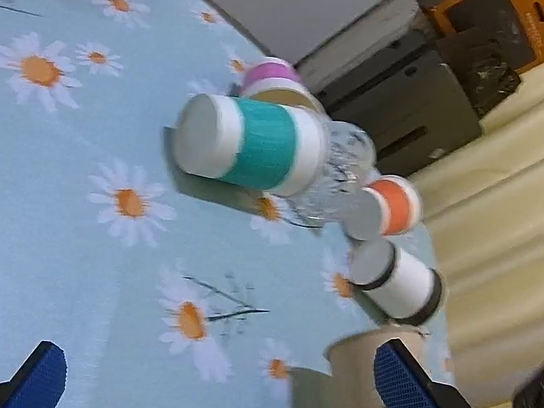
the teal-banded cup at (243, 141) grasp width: 0.059 m
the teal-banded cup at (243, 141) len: 0.110 m
